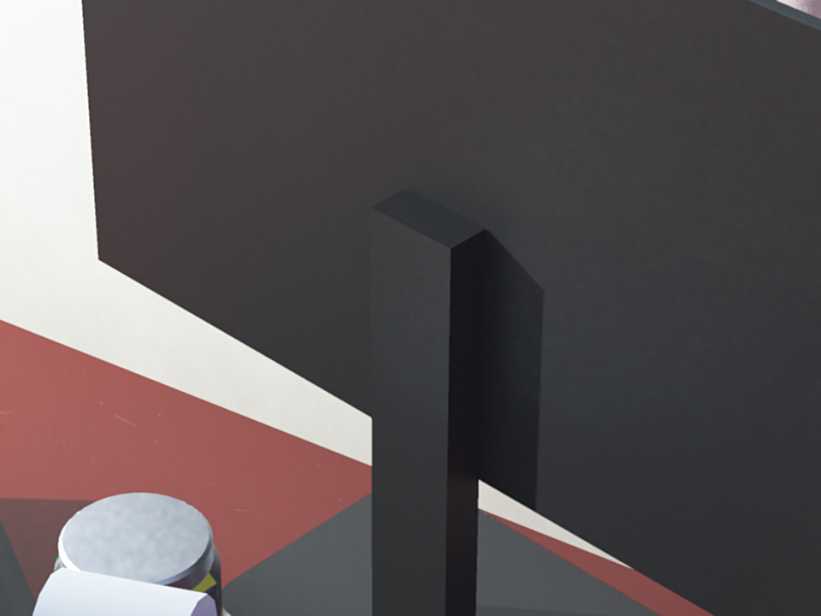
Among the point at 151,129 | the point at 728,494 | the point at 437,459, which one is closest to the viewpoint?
the point at 728,494

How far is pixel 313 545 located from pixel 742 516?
1.134 ft

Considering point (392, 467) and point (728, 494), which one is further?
point (392, 467)

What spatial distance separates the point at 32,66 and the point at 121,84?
0.409 metres

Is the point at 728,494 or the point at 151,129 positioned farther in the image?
the point at 151,129

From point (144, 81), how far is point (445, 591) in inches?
12.81

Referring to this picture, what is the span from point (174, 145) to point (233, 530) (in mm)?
238

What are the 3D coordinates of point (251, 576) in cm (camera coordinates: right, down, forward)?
(-9.0, 15.1, 167.4)

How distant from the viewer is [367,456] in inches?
80.59

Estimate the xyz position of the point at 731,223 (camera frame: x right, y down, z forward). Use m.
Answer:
(0.147, -0.038, 1.352)

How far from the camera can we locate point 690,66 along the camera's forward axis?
4.361ft

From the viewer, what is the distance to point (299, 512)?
1742mm

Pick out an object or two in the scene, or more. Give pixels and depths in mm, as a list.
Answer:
- jar (144, 543): 1509 mm

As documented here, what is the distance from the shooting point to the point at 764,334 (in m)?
1.367

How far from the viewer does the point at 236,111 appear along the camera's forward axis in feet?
5.197

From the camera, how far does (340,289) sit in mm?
1583

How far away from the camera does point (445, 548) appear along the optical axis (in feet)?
5.140

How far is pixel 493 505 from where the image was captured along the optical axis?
6.567 feet
